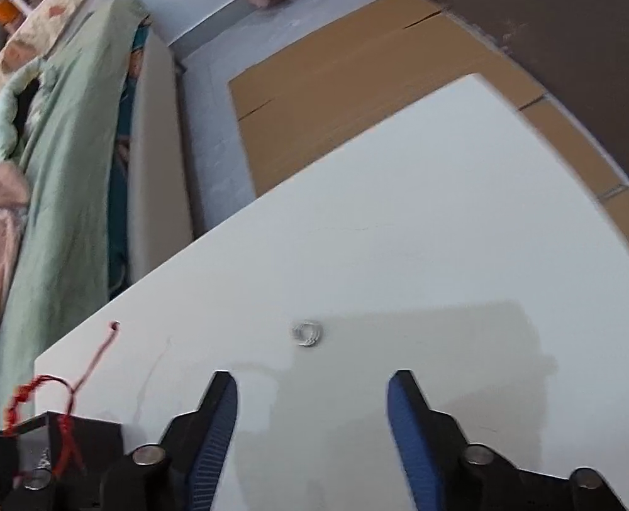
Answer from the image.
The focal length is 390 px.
What depth would a depth sensor at the camera report for pixel column 448, row 375, in cm? Use a full sentence. The z-distance from the camera to pixel column 448, row 375 is 15.2 centimeters.
How far is pixel column 39, row 267 from me, looking through this camera, in cm? Use a full sentence. The z-distance from the camera to pixel column 39, row 267 is 39.7 centimeters.
From this vantage point, how far off is pixel column 521, row 0, in cm? Use a full sentence. From the lens, pixel column 521, row 0 is about 54.4 centimeters away.
Estimate the distance between the camera and pixel column 315, row 471. (in cm) Use a full sentence. Along the camera's viewing axis, pixel column 315, row 471 is 15.9 centimeters out.
I need to know which is nearer the camera, pixel column 400, row 212 or pixel column 255, row 21. Use a full sentence. Checking pixel column 400, row 212 against pixel column 255, row 21, the one with less depth is pixel column 400, row 212.
How far away does pixel column 578, row 459 sit from the point where this was shot, in cm? Use a full sentence. The photo places pixel column 578, row 459 at a depth of 11.0 centimeters.
Checking: how far is pixel column 448, row 375 from pixel column 400, row 212, in cm? Use a full sentence. The direct distance between pixel column 448, row 375 and pixel column 400, row 212 works out to 8.5 centimeters.
